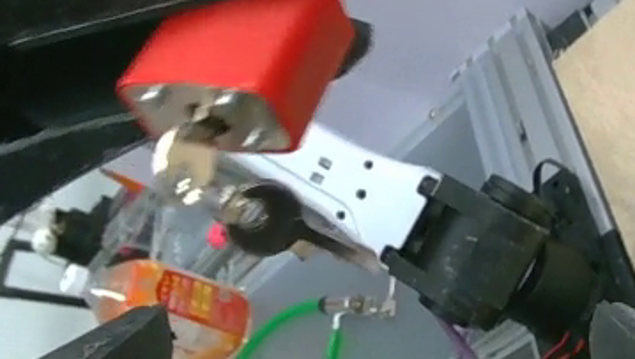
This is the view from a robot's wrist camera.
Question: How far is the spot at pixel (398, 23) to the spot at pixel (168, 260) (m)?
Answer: Estimated: 0.743 metres.

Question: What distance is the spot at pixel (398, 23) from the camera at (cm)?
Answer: 71.1 centimetres from the camera.

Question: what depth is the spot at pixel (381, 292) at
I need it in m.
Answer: 0.699 metres from the camera.

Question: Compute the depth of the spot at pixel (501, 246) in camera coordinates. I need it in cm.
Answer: 42.2 centimetres.

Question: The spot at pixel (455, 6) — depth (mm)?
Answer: Approximately 696 millimetres.

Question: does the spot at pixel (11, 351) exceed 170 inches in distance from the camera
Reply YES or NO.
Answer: NO

